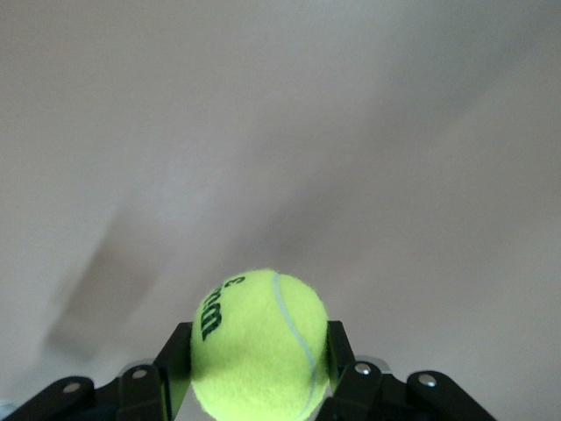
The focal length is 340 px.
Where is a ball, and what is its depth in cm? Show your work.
Position in the image: (259, 332)
Opposite edges: (191, 345), (325, 345)
Span in pixels = 325 - 191 = 134 px
Real span ~ 5.5 cm
Distance from the camera = focal length * real span / span in pixels = 340 * 5.5 / 134 = 14.0 cm
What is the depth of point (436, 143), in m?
0.308
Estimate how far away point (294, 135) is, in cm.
32.0
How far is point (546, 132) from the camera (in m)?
0.294
